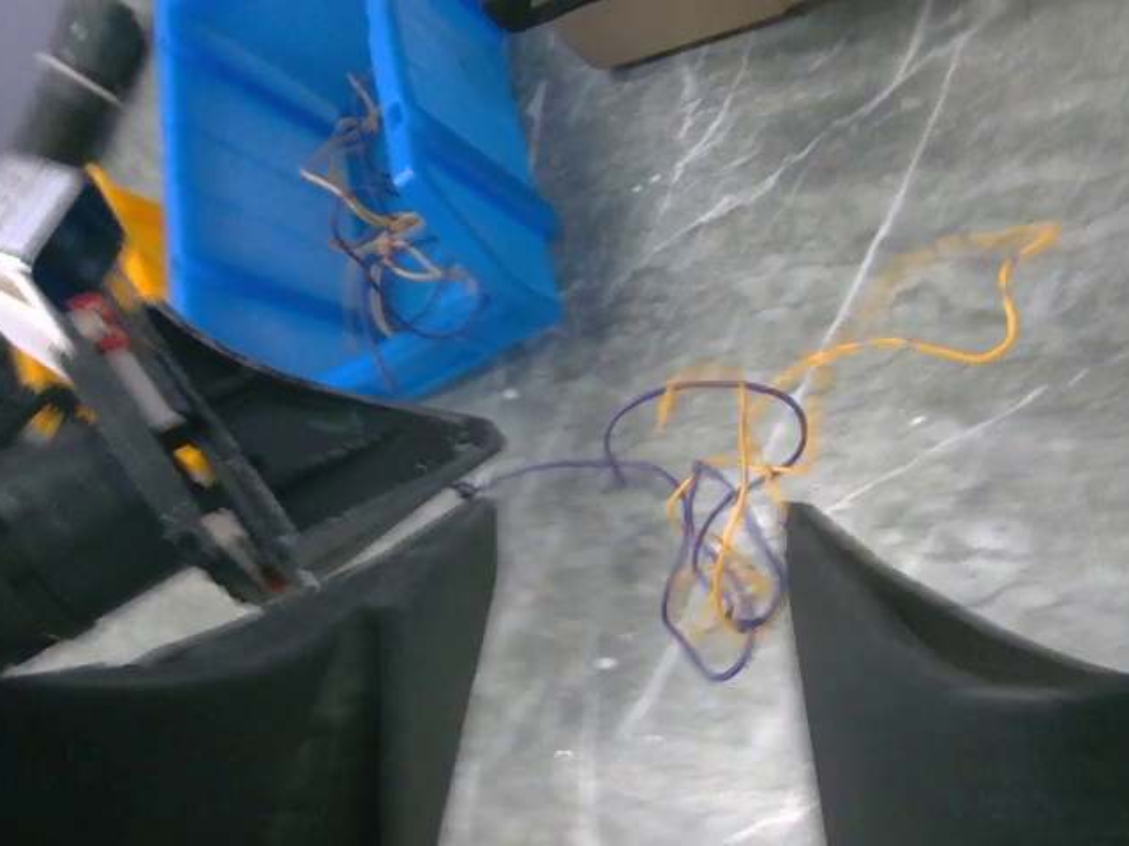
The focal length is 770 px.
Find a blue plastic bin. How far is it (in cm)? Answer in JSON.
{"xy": [260, 57], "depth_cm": 44.0}
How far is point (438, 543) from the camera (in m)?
0.114
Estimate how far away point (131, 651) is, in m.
0.506
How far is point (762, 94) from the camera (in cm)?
35.6
